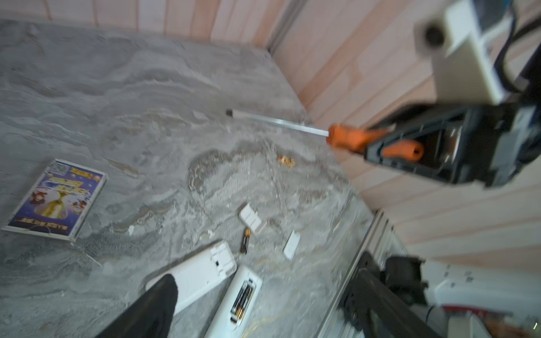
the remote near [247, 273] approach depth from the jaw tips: 0.159 metres.
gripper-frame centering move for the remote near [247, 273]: Left 0.027 metres and down 0.200 metres.
